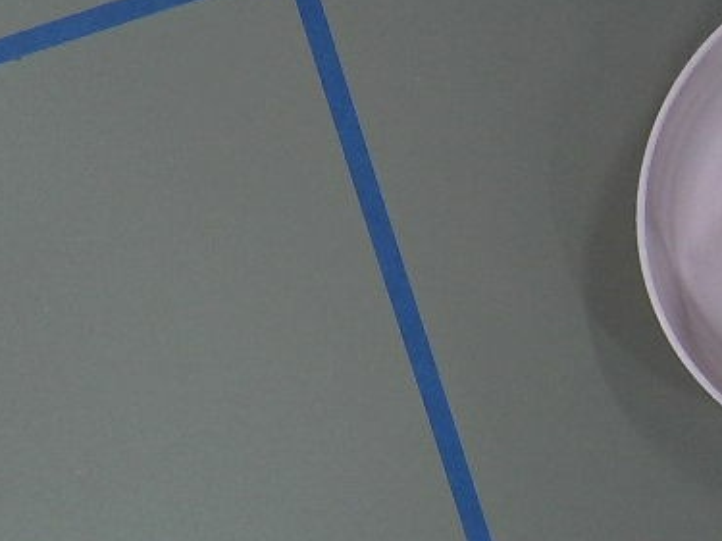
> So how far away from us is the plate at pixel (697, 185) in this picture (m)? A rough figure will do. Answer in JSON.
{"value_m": 0.37}
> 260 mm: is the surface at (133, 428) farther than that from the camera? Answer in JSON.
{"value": true}
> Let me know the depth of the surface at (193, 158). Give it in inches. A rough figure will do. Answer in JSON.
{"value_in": 15}
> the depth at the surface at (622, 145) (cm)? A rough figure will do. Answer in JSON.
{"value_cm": 37}
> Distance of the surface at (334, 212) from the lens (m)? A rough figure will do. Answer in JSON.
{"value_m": 0.38}
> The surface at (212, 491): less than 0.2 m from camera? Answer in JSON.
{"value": false}
